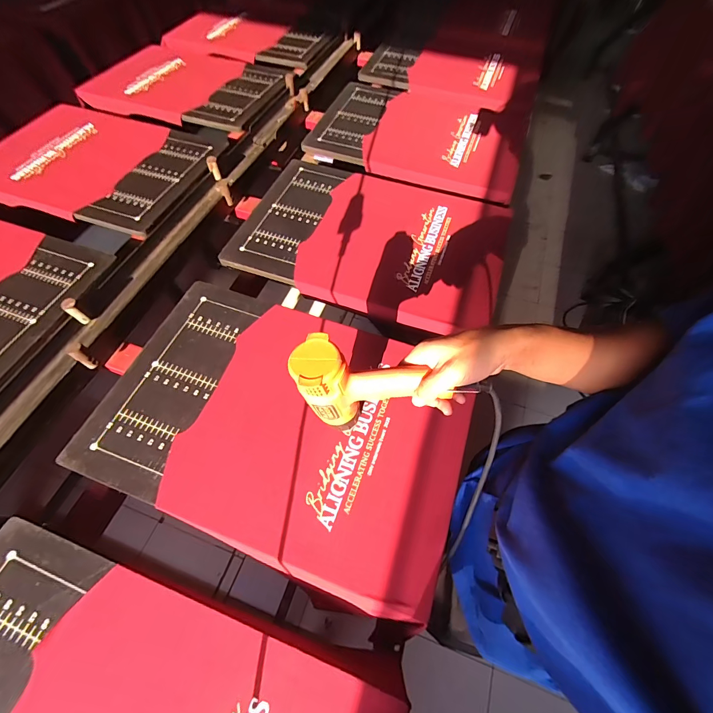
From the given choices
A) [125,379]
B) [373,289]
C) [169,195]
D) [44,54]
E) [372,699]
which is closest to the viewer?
[372,699]

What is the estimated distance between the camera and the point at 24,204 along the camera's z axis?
897 millimetres

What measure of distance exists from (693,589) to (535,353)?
21.3 cm

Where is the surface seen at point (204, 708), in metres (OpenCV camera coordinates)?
(-0.179, 0.413, 0.405)

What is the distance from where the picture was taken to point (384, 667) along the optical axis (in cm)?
46.5

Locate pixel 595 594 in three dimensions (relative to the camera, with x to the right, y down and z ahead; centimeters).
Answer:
(16.9, 16.8, 24.4)

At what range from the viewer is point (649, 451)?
0.248 m

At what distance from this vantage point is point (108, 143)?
1043 mm

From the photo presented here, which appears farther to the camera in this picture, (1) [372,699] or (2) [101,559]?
(2) [101,559]

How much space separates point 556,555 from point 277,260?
70.5 cm

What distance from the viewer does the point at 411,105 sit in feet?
3.759

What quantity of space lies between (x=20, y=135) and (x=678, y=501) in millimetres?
1721

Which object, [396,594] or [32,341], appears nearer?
[396,594]

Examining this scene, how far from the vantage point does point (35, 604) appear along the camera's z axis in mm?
454

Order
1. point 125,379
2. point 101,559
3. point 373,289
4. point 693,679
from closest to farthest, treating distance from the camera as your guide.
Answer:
point 693,679 < point 101,559 < point 125,379 < point 373,289

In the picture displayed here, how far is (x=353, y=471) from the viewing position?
0.541 metres

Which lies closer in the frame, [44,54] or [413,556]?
[413,556]

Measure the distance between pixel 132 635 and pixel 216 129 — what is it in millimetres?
1249

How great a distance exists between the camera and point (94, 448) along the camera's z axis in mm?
555

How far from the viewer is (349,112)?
1126 mm

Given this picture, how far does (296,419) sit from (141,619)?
1.075ft

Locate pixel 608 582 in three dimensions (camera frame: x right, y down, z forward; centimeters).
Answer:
(18.0, 16.1, 24.6)

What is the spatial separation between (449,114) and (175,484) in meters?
1.305
